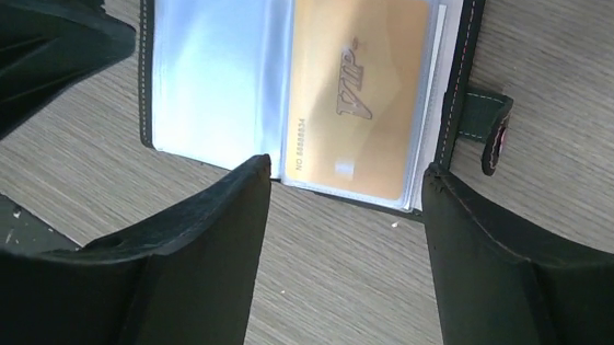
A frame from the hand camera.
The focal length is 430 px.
- TCP to the card holder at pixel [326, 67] along tool axis: 5.0 centimetres
- fingertip-to-yellowish-orange card marked VIP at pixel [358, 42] distance: 5.4 centimetres
- side shift to align with the card holder: 0.8 centimetres left
